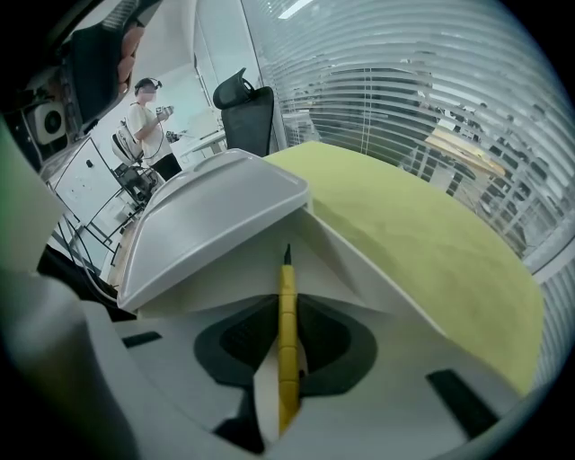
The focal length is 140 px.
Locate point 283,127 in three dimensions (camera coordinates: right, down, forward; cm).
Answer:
(-2.4, -52.9, 61.4)

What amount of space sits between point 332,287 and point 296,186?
101mm

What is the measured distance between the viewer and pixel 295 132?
577mm

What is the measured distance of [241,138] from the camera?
692 millimetres

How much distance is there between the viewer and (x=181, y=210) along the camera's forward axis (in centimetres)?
13.0

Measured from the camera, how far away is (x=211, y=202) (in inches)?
4.88

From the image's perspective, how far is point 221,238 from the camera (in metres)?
0.081

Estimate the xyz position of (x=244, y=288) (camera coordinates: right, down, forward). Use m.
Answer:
(-0.047, 0.066, 0.137)

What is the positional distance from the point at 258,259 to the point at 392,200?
0.756ft

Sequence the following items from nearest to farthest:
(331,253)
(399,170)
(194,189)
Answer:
(331,253), (194,189), (399,170)

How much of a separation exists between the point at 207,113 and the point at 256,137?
0.977 meters

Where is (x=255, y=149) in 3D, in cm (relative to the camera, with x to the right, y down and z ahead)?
(-17.6, -42.6, 66.5)

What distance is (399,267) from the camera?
0.127 m

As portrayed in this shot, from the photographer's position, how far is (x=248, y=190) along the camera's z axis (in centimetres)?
12.2

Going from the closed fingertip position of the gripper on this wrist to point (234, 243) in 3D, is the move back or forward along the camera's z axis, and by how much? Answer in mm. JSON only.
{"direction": "back", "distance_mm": 19}

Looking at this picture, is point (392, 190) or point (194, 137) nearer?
point (392, 190)

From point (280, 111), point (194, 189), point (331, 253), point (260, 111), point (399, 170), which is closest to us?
point (331, 253)

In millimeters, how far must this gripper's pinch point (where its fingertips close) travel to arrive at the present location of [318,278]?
46

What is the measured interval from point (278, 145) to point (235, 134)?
27.7 cm

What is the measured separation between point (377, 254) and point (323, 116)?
0.492 meters

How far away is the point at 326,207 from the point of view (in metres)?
0.208

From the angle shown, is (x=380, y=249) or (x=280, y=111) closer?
(x=380, y=249)

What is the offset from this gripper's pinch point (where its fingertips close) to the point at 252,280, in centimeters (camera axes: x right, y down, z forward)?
(-3.3, 0.5, 3.6)

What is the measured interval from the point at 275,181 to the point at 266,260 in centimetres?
8.9

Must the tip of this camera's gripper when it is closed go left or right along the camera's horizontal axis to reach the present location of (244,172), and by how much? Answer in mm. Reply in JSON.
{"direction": "left", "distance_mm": 45}

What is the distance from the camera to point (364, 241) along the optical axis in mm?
158

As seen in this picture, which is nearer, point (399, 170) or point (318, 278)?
point (318, 278)
